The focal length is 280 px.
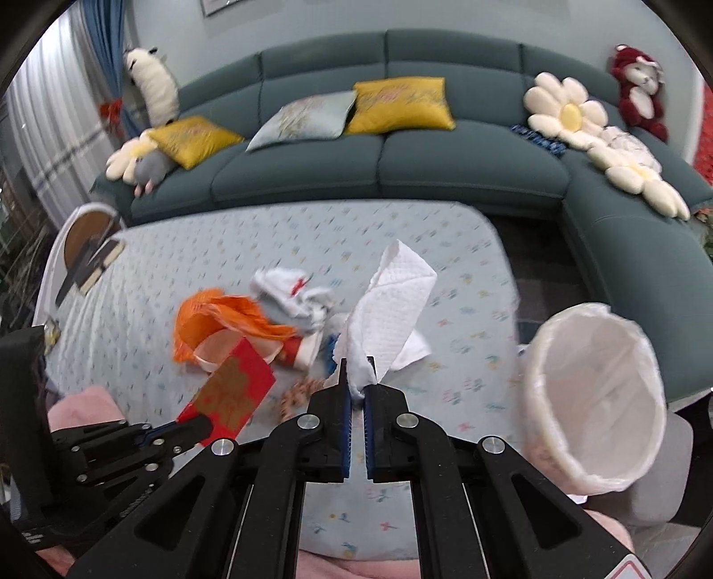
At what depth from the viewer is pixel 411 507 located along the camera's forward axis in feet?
0.698

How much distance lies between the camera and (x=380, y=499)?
223 millimetres

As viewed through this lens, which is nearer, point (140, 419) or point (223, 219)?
point (140, 419)

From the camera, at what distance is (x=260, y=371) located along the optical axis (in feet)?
0.710

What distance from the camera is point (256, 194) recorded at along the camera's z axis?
958mm

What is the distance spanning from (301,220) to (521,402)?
1.633 ft

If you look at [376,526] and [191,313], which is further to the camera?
[191,313]

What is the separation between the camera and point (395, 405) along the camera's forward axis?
93 millimetres

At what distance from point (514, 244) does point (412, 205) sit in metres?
0.760

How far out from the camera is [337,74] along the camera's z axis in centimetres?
107.0

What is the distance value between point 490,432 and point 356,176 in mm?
853

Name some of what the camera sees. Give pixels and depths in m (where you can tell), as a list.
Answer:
- white-lined trash bin [597,392]
- larger orange wrapper [227,312]
- white paper towel [392,290]: 0.141 m
- dark teal corner sofa [446,165]: 0.789 m

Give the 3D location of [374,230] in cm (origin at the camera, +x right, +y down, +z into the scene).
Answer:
(2.9, -12.5, 48.7)

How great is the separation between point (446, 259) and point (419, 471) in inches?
15.35

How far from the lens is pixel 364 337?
0.434ft

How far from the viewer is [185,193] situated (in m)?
1.010

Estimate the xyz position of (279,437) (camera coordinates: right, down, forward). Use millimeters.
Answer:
(-23, 41, 72)

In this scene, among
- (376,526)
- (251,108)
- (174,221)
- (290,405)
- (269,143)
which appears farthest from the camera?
(251,108)
